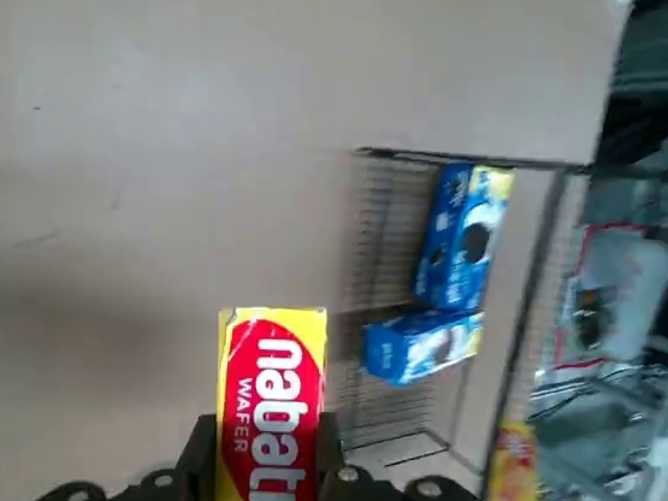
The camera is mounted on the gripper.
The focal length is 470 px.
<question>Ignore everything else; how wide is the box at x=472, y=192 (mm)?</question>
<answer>The box at x=472, y=192: about 81 mm.</answer>
